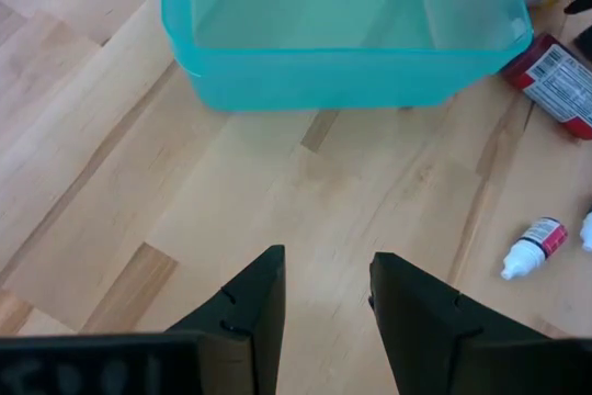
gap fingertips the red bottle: 22.4 cm
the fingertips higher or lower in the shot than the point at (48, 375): Higher
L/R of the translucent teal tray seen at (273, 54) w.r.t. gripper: Left
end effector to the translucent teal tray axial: 8.0 cm
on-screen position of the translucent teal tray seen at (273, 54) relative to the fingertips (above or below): Above
